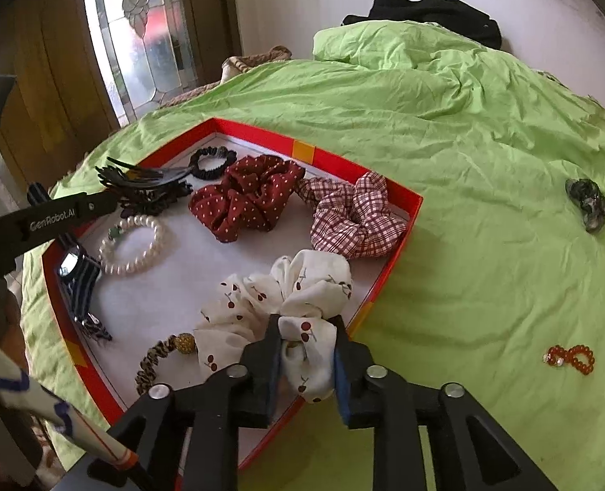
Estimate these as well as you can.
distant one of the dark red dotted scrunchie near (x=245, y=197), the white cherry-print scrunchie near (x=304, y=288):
The dark red dotted scrunchie
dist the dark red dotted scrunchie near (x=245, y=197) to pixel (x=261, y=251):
42 millimeters
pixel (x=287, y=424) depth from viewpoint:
119 millimeters
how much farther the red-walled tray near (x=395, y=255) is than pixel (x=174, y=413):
101 millimeters
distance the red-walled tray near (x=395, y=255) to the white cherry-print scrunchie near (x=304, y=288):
76 millimeters
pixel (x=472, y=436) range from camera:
46 millimeters
